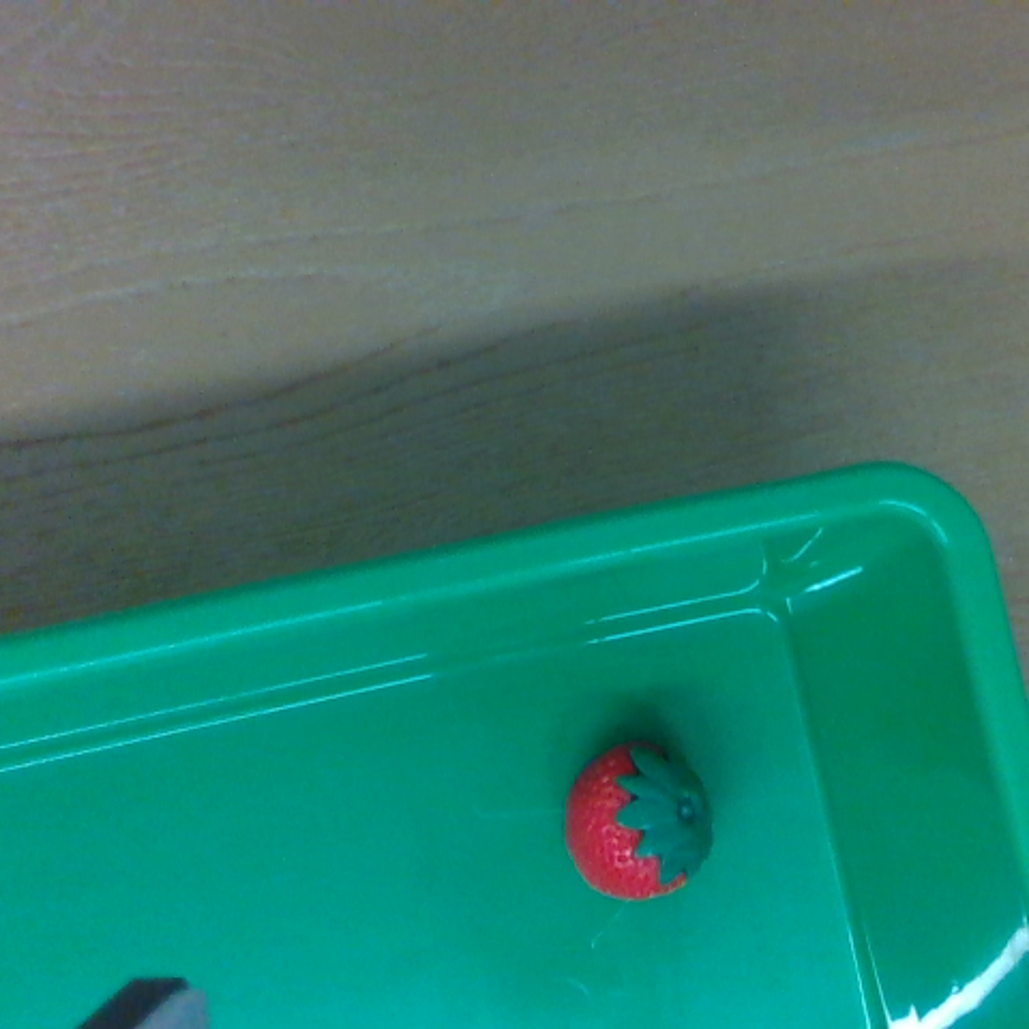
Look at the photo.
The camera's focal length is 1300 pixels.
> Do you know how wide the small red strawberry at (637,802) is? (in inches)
around 1.7 in
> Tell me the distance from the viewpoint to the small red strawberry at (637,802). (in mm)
around 380 mm
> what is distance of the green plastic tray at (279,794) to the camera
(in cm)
around 41.3 cm
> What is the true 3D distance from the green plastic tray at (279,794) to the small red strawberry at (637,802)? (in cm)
around 11.7 cm
